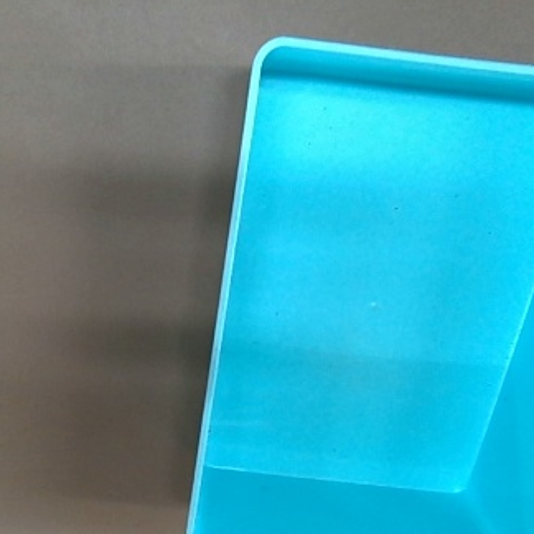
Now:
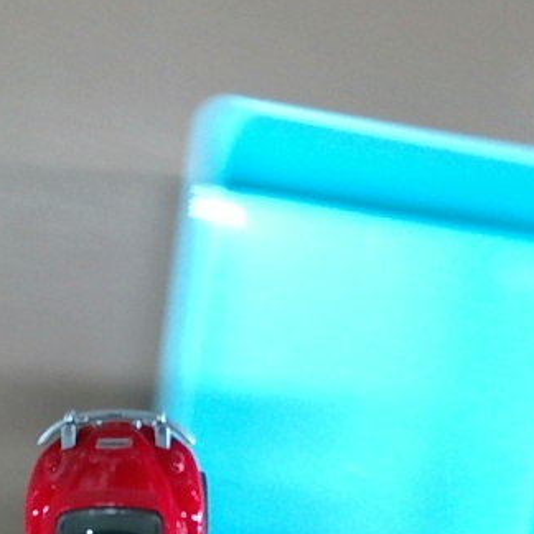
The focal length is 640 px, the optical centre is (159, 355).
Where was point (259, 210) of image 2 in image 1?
[303, 94]
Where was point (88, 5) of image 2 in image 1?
out of view
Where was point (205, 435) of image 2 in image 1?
[256, 279]
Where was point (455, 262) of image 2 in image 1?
[471, 132]
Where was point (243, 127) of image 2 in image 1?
[282, 51]
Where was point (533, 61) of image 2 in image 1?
out of view
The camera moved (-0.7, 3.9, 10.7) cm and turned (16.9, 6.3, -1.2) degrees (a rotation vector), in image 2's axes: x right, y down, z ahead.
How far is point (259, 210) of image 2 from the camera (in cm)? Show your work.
In image 1: (303, 94)
Lens distortion: small
Without the rotation = (303, 94) rotated by (-16.9, -6.3, 1.2) degrees = (226, 301)
Shift in y = 301 − 210 = 91 px
Pixels from centre = 301 − 355 = -54 px
Depth = (focal length × move down − pixels from centre × move ahead) / shift = (640 × 3.9 − (-54) × 10.7) / 91 = (2496 − (-577.8)) / 91 = 3073.8 / 91 = 33.8 cm
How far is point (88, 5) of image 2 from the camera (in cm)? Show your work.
In image 1: out of view, so can't triangulate
Depth by eye ≈ 33.0 cm
